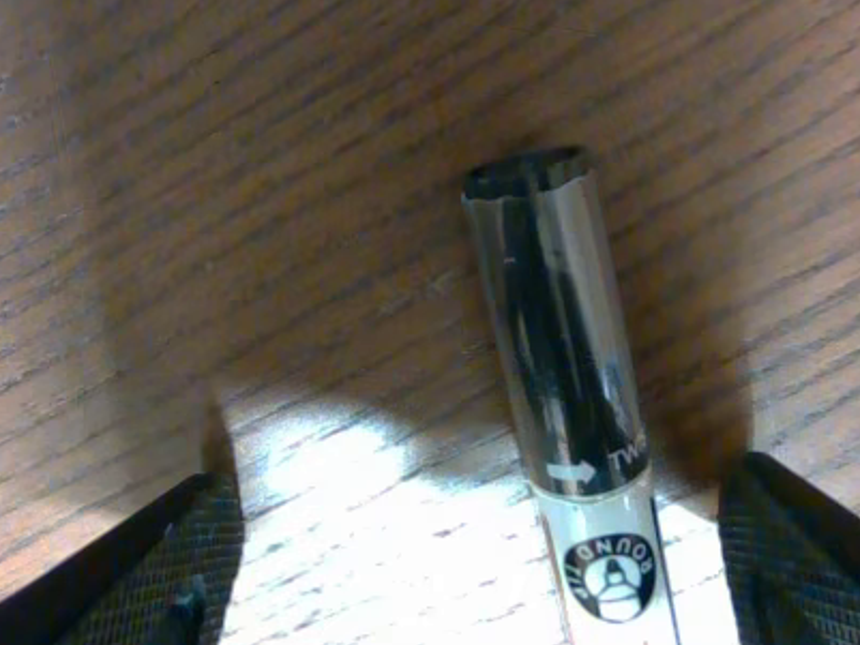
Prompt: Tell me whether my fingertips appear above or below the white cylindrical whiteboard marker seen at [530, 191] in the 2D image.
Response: below

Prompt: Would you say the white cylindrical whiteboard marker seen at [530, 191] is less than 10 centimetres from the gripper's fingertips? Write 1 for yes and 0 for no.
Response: 1

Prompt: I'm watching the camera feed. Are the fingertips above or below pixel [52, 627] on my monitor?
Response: above

